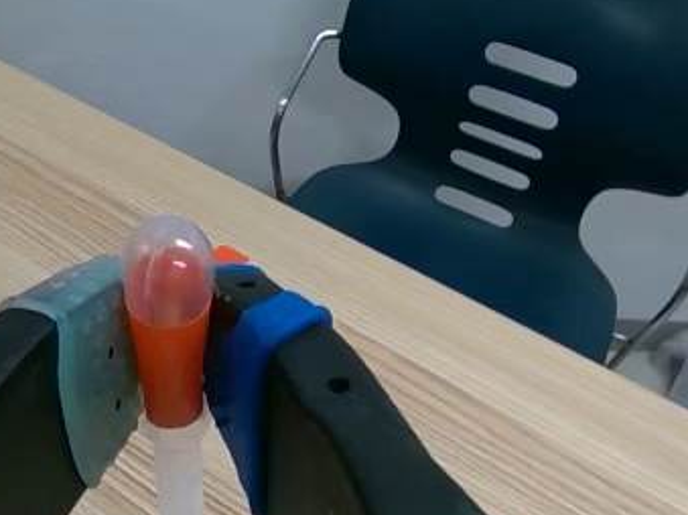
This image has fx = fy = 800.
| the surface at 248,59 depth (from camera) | 1089 mm |
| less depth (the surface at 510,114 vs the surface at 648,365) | The surface at 510,114 |
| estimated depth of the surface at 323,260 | 467 mm |
